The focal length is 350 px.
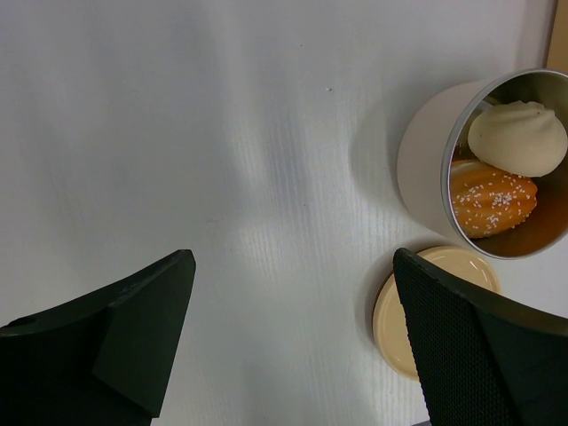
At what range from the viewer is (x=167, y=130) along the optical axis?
21.7 centimetres

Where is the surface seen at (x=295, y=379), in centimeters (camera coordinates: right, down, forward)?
(0.6, 13.4, 27.9)

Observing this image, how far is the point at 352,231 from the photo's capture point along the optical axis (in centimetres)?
26.0

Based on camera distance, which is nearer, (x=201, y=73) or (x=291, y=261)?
(x=201, y=73)

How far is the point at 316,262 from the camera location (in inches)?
10.21

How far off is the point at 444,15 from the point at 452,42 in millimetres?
19

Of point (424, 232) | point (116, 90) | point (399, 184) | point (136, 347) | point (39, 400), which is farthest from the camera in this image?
point (424, 232)

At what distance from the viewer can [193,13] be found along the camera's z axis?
206mm

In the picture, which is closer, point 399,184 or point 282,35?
point 282,35

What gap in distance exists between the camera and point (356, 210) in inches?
10.13

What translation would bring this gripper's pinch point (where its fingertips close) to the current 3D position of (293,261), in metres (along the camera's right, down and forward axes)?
(0.003, 0.016, 0.106)

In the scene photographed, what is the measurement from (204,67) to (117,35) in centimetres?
5.1

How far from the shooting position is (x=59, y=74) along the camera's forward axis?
0.651ft

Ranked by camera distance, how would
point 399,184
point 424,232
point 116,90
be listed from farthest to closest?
point 424,232 → point 399,184 → point 116,90

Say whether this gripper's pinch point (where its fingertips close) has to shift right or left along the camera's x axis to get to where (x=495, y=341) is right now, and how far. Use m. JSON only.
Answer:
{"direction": "right", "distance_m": 0.043}

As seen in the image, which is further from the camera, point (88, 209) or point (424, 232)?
point (424, 232)

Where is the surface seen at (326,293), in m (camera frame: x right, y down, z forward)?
(0.029, 0.061, 0.267)

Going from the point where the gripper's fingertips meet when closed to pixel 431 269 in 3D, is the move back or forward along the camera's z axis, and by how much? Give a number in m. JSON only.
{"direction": "back", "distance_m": 0.033}

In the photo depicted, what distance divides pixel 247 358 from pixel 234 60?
213mm

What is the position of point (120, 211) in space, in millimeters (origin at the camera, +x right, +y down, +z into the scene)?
(-108, -1, 222)

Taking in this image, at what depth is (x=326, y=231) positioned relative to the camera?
255 mm

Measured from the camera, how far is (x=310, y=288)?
0.263m

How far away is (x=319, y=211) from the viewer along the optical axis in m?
0.251

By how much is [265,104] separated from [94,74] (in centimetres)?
10.3

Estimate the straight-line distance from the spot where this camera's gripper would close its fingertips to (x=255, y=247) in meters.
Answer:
0.100

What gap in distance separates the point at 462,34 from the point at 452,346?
0.238 meters
